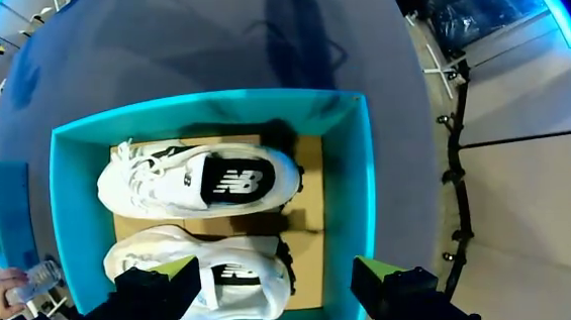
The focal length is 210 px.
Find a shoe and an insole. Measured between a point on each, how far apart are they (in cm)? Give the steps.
Shoe: pixel (170, 179), depth: about 20.2 cm
Insole: pixel (232, 181), depth: about 25.9 cm
Difference in the image plane: about 5.6 cm
Depth difference = 25.9 - 20.2 = 5.7 cm
Total distance = sqrt(difference in the image plane^2 + depth difference^2) = sqrt(5.6^2 + 5.7^2) = 8.0 cm
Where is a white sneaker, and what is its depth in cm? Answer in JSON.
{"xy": [246, 282], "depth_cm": 26.2}
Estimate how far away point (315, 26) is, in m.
0.313
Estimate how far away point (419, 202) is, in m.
0.323
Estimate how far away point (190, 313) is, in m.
0.194
